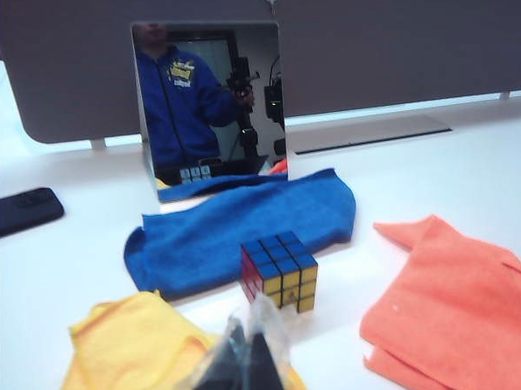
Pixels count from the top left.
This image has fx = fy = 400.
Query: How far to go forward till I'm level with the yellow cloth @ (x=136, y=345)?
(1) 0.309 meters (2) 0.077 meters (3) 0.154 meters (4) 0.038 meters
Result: 3
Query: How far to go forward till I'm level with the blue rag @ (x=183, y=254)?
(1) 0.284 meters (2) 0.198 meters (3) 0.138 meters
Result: 1
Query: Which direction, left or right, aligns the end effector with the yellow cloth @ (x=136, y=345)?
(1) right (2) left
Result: 2
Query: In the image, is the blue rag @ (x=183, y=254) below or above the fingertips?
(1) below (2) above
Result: 2
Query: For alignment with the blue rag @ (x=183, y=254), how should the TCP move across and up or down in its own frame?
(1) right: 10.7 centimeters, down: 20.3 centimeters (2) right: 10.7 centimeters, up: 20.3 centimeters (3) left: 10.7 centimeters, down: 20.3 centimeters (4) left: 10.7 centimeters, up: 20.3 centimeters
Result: 3
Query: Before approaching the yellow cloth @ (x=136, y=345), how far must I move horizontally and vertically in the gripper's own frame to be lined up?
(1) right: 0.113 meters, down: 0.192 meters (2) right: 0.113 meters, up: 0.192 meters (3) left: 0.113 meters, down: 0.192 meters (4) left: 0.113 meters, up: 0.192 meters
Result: 3
